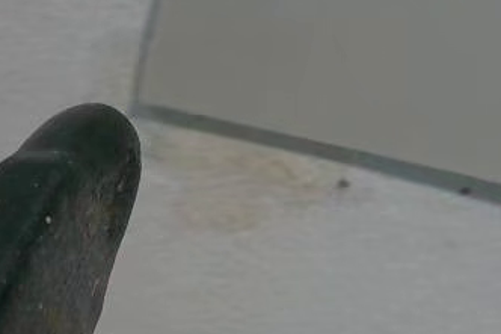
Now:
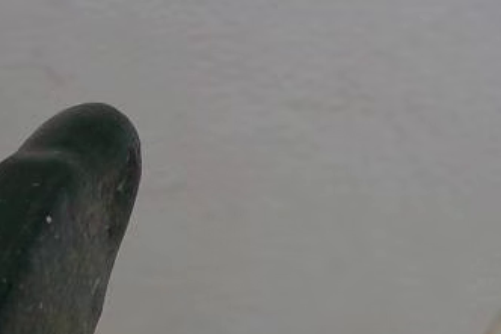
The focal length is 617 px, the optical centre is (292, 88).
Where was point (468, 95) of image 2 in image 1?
out of view
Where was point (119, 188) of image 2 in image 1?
on the gripper
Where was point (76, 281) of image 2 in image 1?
on the gripper
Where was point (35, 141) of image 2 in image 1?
on the gripper
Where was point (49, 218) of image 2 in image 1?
on the gripper
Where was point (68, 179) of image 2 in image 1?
on the gripper
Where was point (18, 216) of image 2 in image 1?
on the gripper
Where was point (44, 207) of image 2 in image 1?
on the gripper
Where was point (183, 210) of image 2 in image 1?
out of view
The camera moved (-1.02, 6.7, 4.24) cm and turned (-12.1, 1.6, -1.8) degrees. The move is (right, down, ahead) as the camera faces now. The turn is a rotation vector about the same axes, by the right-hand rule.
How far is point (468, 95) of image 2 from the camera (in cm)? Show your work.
In image 1: out of view, so can't triangulate
Depth ≈ 28.6 cm
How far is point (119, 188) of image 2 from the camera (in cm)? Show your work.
In image 1: it moves with the camera, so can't triangulate
Depth ≈ 9.3 cm
